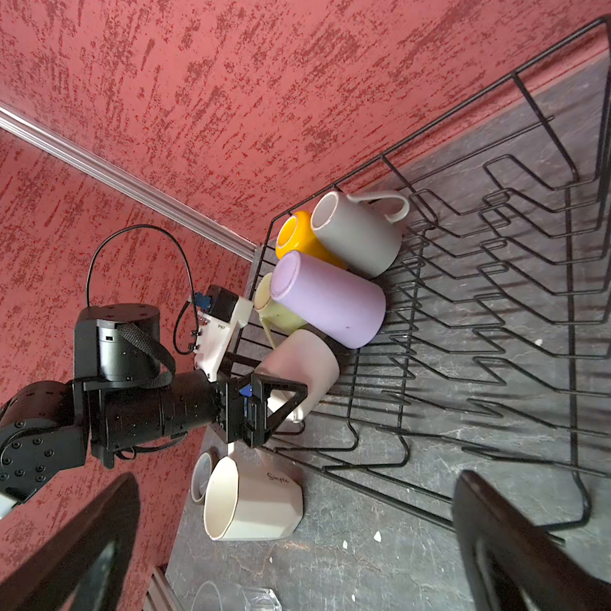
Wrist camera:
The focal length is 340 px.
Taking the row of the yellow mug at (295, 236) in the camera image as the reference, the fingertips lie below it.
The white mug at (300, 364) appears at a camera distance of 41 cm.
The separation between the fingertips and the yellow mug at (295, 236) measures 41 cm.
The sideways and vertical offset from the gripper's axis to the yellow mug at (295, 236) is 1 cm right and 6 cm down.
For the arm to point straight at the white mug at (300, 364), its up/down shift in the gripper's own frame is 16 cm down.
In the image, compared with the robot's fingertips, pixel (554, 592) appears lower.
